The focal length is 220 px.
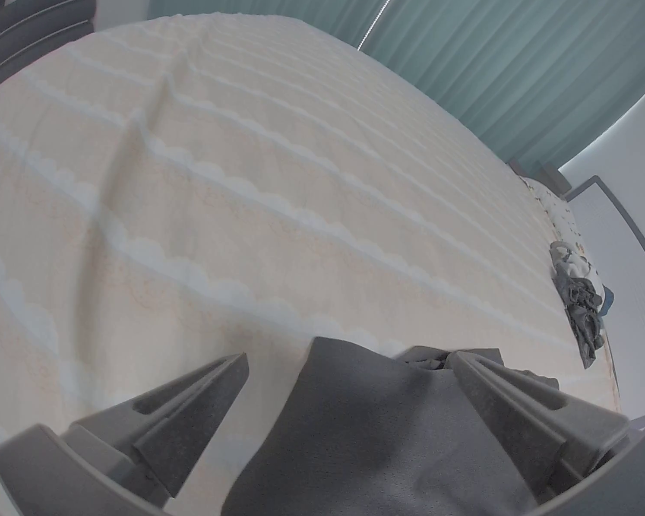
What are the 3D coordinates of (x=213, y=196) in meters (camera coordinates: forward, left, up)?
(0.149, 0.078, 0.043)

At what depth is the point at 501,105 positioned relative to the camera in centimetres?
98.9

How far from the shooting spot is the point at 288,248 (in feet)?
0.508

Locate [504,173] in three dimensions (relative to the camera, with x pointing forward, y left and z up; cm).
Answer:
(78.1, -82.4, 38.5)

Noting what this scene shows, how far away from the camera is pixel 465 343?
0.180 meters

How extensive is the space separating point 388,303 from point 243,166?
161mm

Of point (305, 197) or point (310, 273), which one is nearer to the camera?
point (310, 273)

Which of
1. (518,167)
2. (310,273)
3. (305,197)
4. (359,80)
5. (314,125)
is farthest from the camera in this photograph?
(518,167)

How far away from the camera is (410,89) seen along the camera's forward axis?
73.3 cm

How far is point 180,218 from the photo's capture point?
5.20 inches

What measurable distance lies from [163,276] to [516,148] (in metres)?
2.039

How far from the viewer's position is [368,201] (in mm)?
217

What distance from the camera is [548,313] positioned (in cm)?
31.0

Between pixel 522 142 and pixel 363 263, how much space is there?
190.6 centimetres

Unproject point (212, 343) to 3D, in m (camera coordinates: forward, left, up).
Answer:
(0.109, 0.058, -0.045)

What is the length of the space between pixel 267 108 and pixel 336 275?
20.9 centimetres

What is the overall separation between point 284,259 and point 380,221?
0.107 meters

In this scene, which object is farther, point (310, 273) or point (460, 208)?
point (460, 208)

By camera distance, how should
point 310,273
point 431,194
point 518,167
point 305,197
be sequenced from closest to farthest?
point 310,273
point 305,197
point 431,194
point 518,167

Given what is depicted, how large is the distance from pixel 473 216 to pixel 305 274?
327mm

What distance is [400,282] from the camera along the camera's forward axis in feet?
0.599

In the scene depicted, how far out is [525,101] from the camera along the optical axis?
89.2 cm

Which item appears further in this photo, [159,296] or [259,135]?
[259,135]
